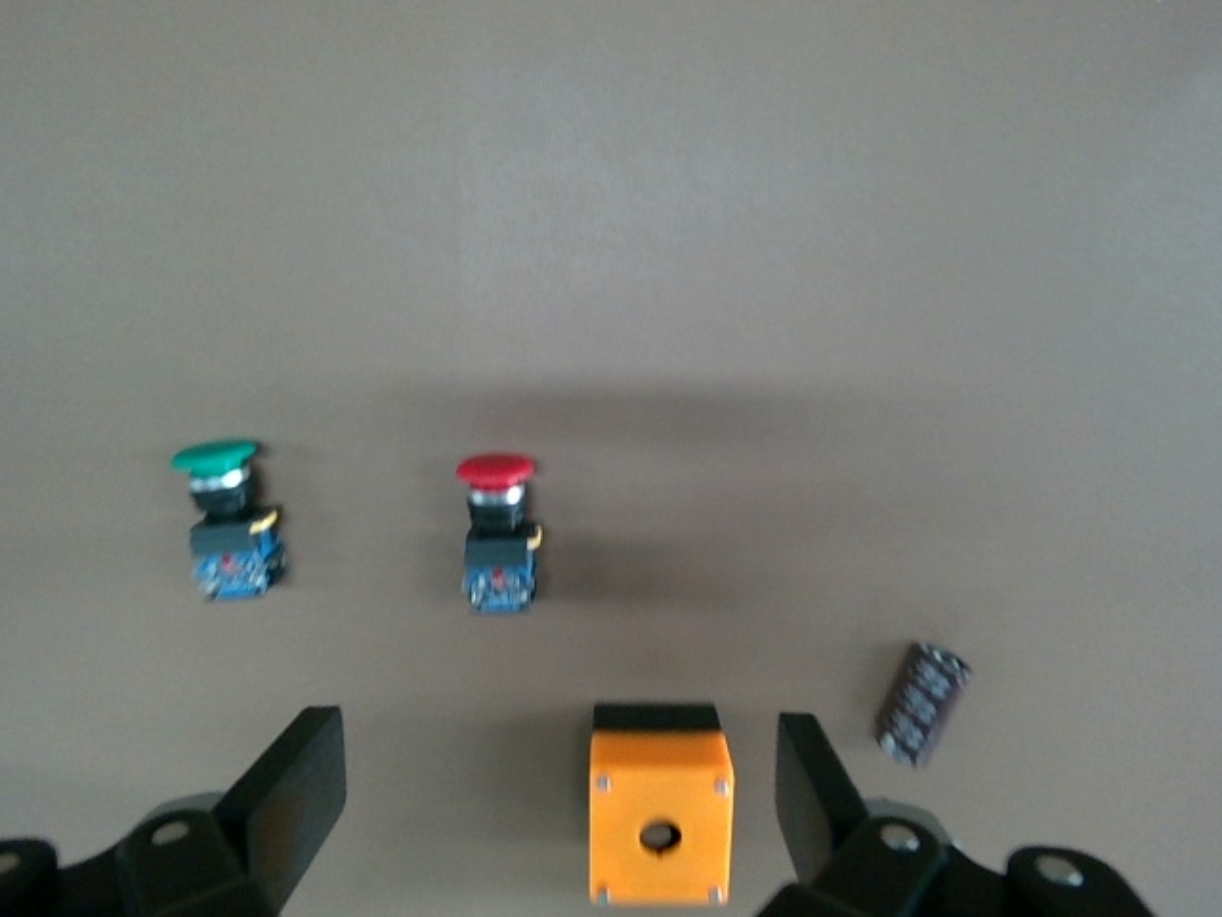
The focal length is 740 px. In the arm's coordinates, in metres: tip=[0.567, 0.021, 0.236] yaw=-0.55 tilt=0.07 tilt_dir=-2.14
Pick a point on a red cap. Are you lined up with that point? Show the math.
Red cap: at (499, 469)
Where the gripper would land: (591, 490)
Offset right in the picture ~ -0.045 m
Offset up in the picture ~ 0.017 m
Picture right, in the arm's axes = (cos(yaw), sin(yaw)) = (cos(-0.55), sin(-0.55)) = (0.853, -0.523)
Picture up, in the arm's axes = (-sin(yaw), cos(yaw)) = (0.523, 0.853)
Move = offset right * picture right + offset up * picture up = -0.045 * (0.853, -0.523) + 0.017 * (0.523, 0.853) = (-0.029, 0.038) m
Target = tip + move = (0.567, 0.021) + (-0.029, 0.038) = (0.538, 0.059) m
Distance to move = sqrt((-0.029)**2 + 0.038**2) = 0.048 m
Lined up (within 0.02 m)? 0.048 >= 0.02, so no
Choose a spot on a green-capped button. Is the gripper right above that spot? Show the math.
Green-capped button: at (205, 459)
Where the gripper would land: (591, 490)
Offset right in the picture ~ -0.187 m
Offset up in the picture ~ 0.026 m
Picture right, in the arm's axes = (cos(yaw), sin(yaw)) = (cos(-0.55), sin(-0.55)) = (0.853, -0.523)
Picture up, in the arm's axes = (-sin(yaw), cos(yaw)) = (0.523, 0.853)
Move = offset right * picture right + offset up * picture up = -0.187 * (0.853, -0.523) + 0.026 * (0.523, 0.853) = (-0.146, 0.120) m
Target = tip + move = (0.567, 0.021) + (-0.146, 0.120) = (0.421, 0.141) m
Distance to move = sqrt((-0.146)**2 + 0.120**2) = 0.189 m
Lined up (within 0.02 m)? 0.189 >= 0.02, so no
